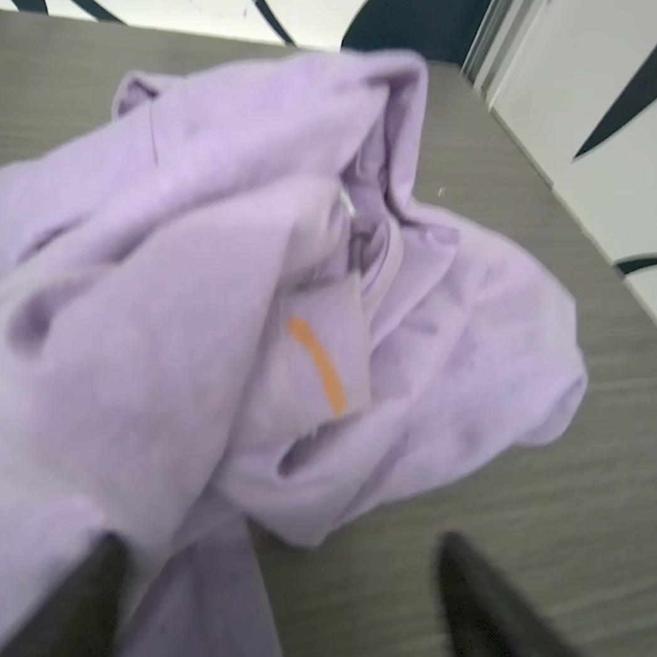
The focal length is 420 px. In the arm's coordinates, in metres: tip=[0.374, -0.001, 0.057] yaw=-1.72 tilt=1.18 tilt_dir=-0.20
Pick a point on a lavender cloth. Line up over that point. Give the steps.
Lavender cloth: pixel (238, 343)
Spot straight below the gripper: (260, 591)
Error right in the picture ≈ -0.014 m
Error up in the picture ≈ 0.030 m
Picture right, in the arm's axes = (cos(yaw), sin(yaw)) = (cos(-1.72), sin(-1.72)) = (-0.149, -0.989)
Picture up, in the arm's axes = (-sin(yaw), cos(yaw)) = (0.989, -0.149)
Move = error right × picture right + error up × picture up = -0.014 × (-0.149, -0.989) + 0.030 × (0.989, -0.149) = (0.032, 0.009) m
New position = tip + move = (0.374, -0.001) + (0.032, 0.009) = (0.406, 0.008) m
Distance to move = √(0.032² + 0.009²) = 0.033 m
Lined up to begin with (within 0.02 m)? 0.033 ≥ 0.02, so no
